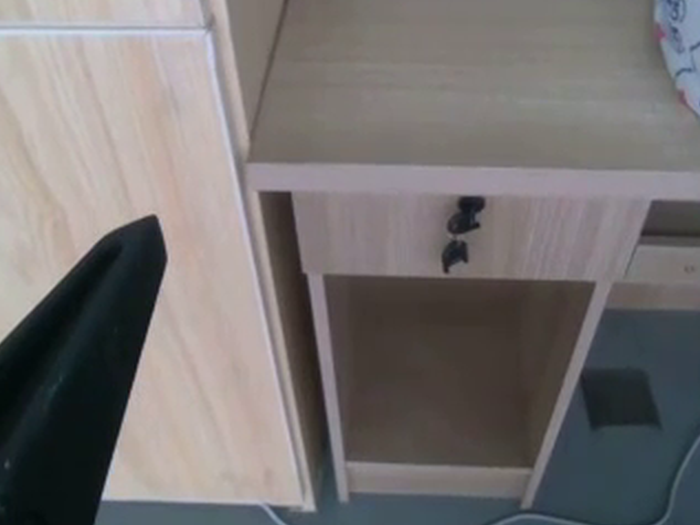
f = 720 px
Where in the image can you see an open cubby? It may not be in the frame, in which case answer 'null'.

x=455, y=376

